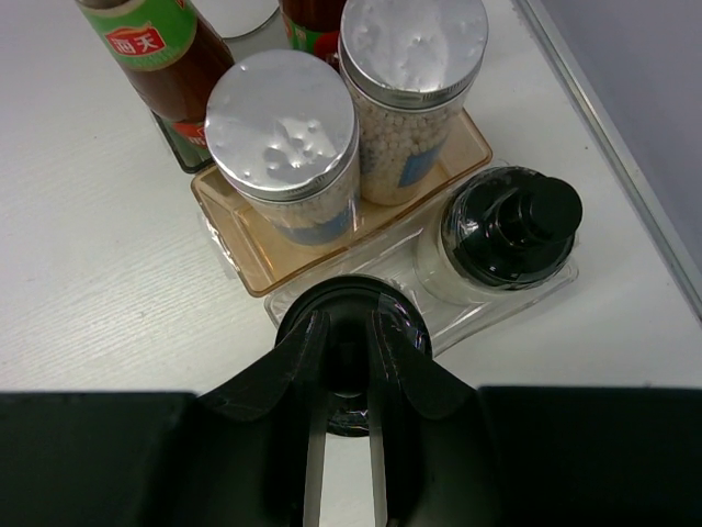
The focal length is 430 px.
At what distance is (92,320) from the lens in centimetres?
30.2

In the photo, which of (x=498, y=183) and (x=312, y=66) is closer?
(x=312, y=66)

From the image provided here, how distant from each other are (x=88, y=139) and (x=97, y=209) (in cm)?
5.4

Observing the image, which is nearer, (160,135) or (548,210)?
(548,210)

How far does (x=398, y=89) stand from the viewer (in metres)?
0.158

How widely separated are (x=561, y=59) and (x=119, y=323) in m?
0.390

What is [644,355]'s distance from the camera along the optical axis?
290 millimetres

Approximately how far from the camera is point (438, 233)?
220 millimetres

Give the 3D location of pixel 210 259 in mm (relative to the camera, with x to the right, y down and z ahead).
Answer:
(-97, -2, 306)

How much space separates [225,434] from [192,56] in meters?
0.195

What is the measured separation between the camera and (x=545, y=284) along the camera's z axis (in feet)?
0.976

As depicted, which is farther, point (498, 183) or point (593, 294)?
point (593, 294)

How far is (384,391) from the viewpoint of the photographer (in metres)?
0.080

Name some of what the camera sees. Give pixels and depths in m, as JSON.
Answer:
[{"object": "black-lidded pale jar", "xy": [352, 295], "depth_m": 0.162}]

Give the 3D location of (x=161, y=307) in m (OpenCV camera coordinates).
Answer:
(-0.130, 0.032, 0.302)

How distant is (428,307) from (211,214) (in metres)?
0.154

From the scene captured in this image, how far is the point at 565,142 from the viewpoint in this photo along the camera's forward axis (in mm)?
311

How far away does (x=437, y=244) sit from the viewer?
0.725ft
